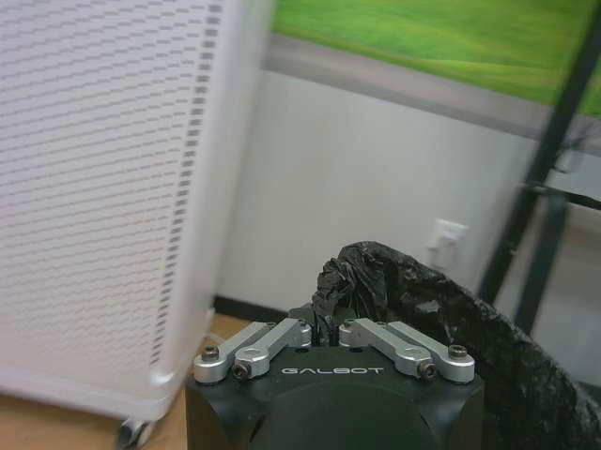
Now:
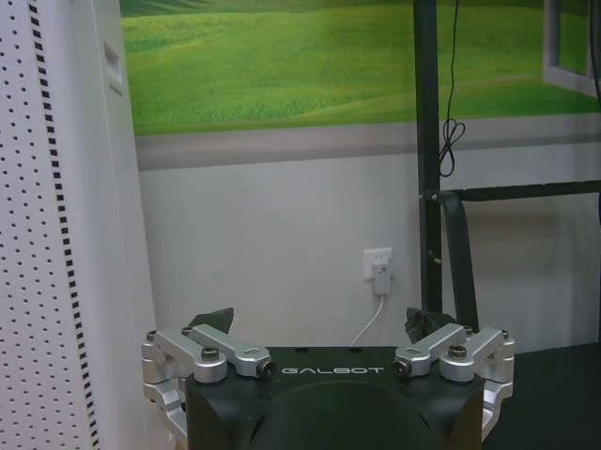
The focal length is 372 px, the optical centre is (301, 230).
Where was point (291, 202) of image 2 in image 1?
[386, 147]
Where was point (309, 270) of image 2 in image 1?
[378, 219]
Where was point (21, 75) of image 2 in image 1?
out of view
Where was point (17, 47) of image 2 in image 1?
out of view
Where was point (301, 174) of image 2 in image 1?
[407, 122]
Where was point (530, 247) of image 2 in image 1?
out of view
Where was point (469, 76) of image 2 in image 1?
out of view
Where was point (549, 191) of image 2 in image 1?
out of view
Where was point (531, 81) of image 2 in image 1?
out of view
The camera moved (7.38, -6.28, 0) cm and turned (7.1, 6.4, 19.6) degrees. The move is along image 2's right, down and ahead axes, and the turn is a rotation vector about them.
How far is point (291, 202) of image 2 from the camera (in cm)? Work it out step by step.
Same point in image 1: (386, 147)
Lens distortion: small
With the camera's turn undone = (386, 147) rotated by (-7.1, -6.4, -19.6) degrees = (319, 179)
Parallax in x = 319 - 291 = 28 px
Pixels from centre = 319 - 301 = 18 px
Depth = (focal length * move right - pixels from centre * move ahead) / parallax = (372 * 7.38 - 18 * 0) / 28 = (2745.36 - 0) / 28 = 2745.36 / 28 = 98.0 cm
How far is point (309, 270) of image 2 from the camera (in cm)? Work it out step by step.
Same point in image 1: (378, 219)
Lens distortion: small
With the camera's turn undone = (378, 219) rotated by (-7.1, -6.4, -19.6) degrees = (336, 246)
Parallax in x = 336 - 309 = 27 px
Pixels from centre = 336 - 301 = 35 px
Depth = (focal length * move right - pixels from centre * move ahead) / parallax = (372 * 7.38 - 35 * 0) / 27 = (2745.36 - 0) / 27 = 2745.36 / 27 = 101.7 cm
